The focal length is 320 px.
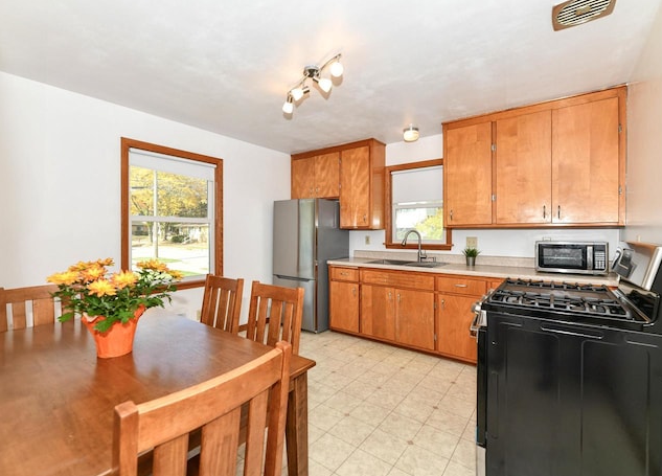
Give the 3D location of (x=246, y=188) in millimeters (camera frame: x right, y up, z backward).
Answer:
(-1053, 609, -3948)

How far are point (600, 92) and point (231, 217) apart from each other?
366cm

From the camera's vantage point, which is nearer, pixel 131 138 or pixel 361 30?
pixel 361 30

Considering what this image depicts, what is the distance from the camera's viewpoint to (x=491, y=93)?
259 cm

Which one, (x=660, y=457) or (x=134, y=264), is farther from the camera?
(x=134, y=264)

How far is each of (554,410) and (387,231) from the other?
2858mm

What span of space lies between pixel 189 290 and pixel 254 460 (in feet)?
9.74

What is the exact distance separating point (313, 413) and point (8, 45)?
3.03m

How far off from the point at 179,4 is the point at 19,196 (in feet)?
6.23

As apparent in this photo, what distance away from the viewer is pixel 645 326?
3.93 feet

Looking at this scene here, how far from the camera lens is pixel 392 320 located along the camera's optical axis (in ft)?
11.1

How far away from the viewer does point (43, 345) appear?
1.44 metres

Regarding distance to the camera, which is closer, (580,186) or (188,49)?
(188,49)

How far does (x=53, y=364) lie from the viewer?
1.24 meters

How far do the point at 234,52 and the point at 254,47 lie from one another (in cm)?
15

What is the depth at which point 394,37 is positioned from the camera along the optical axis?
1855 millimetres

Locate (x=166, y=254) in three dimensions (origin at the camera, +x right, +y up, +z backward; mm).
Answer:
(-1710, -175, -3312)

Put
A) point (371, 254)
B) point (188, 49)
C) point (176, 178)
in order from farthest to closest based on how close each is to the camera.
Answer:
1. point (371, 254)
2. point (176, 178)
3. point (188, 49)

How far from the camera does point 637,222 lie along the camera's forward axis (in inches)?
81.3

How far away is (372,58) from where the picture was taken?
2.06 metres

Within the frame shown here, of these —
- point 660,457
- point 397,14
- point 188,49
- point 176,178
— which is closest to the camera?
point 660,457

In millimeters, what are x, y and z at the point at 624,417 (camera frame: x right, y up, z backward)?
(1136, -696, -1221)

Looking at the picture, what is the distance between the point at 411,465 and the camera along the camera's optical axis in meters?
1.72
